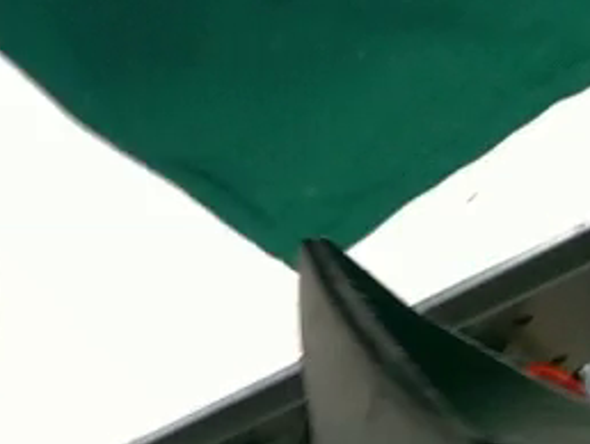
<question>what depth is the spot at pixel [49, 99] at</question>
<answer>18.6cm</answer>
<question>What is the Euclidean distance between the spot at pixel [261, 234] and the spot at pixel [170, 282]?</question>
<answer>3.2cm</answer>
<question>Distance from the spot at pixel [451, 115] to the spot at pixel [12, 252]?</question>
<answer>11.5cm</answer>
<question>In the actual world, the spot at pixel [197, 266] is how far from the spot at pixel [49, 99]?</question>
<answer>8.0cm</answer>
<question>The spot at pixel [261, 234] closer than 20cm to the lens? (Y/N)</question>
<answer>N</answer>
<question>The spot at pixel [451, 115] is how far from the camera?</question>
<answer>21.6cm</answer>
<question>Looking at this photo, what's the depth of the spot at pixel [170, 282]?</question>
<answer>25.4cm</answer>
